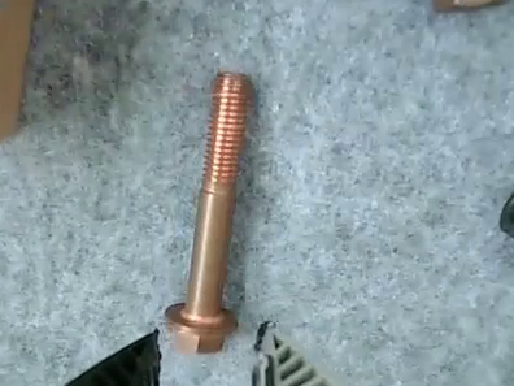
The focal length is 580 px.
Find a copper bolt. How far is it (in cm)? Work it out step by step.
Position in the image: (200, 324)
Endpoints: (199, 351), (216, 78)
Apparent size = sqrt((216 - 199)**2 + (351 - 78)**2) = 274 px
True size ~ 7.2 cm
Depth = focal length * true size / apparent size = 580 * 7.2 / 274 = 15.2 cm
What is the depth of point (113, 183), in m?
0.163
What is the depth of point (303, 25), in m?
0.142
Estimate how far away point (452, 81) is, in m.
0.142
